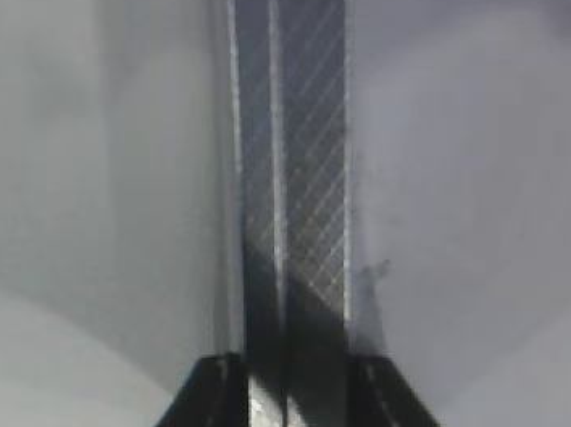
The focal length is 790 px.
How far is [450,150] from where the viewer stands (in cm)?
12.6

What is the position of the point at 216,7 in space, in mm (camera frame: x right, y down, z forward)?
(-10, -30, 115)

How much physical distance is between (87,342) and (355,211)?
0.049m

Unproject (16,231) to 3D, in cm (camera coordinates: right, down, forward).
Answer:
(-4.1, 0.3, 12.3)

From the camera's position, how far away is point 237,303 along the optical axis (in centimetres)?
12.8

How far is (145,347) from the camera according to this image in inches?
5.20

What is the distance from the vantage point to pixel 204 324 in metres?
0.133

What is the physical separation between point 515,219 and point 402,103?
2.8 cm

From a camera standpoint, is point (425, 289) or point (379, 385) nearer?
point (379, 385)

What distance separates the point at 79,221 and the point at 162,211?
1.3 cm

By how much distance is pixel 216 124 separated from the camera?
0.400 ft

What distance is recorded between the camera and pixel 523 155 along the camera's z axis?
0.129 m

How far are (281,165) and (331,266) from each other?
0.059 feet

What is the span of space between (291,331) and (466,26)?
0.054m

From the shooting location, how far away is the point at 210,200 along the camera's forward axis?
0.126 meters

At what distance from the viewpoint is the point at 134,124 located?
0.121 meters

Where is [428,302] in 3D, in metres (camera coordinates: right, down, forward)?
(0.024, 0.015, 0.133)

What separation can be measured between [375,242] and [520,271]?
0.026 m

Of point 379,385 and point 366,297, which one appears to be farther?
point 366,297

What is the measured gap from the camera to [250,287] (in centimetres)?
12.1

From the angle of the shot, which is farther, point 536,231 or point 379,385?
point 536,231
